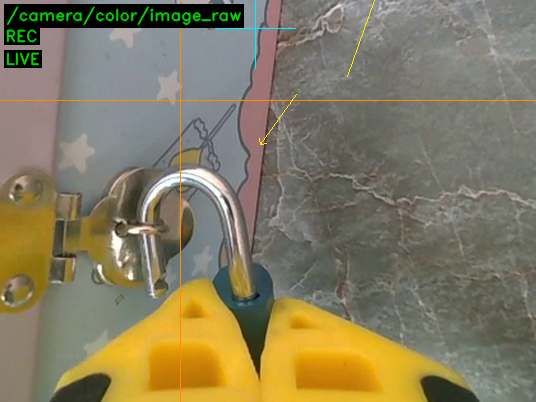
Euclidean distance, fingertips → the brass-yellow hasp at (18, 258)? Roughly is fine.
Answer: About 45 millimeters
